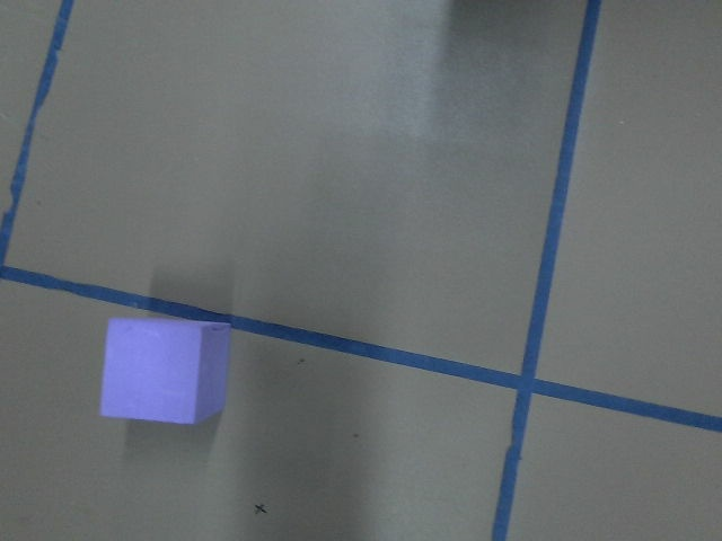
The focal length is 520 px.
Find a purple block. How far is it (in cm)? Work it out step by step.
Position in the image: (166, 365)
Opposite edges: (105, 365), (226, 375)
Apparent size = √((226 - 105)² + (375 - 365)²) = 121 px
Real size ≈ 7.9 cm
Depth = focal length × real size / apparent size = 520 × 7.9 / 121 = 34.0 cm
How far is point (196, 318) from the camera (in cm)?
38.1
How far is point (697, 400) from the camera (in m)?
0.358
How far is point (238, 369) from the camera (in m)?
0.375
